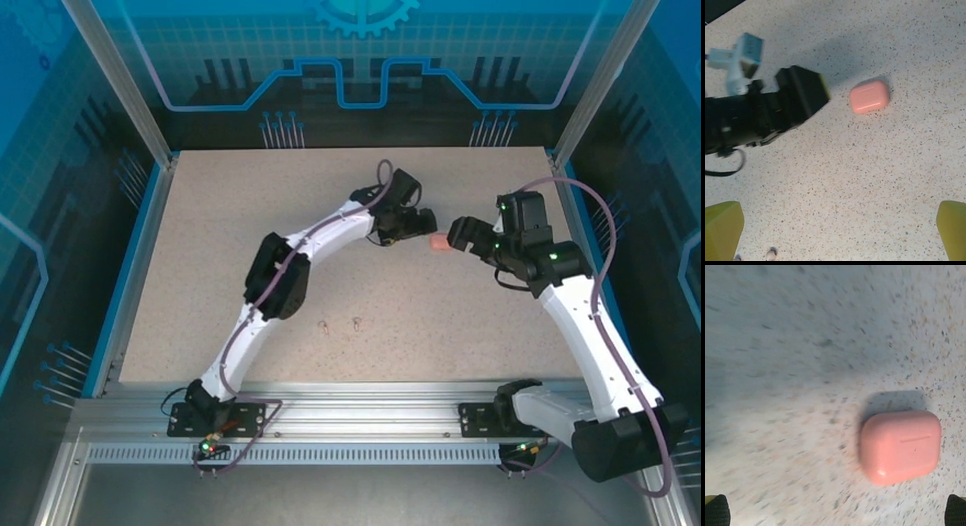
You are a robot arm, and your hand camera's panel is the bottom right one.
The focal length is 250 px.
end effector lateral offset to the pink case at column 900, row 447 - 0.037 m right
the pink case at column 900, row 447 approach depth from the gripper tips - 0.057 m
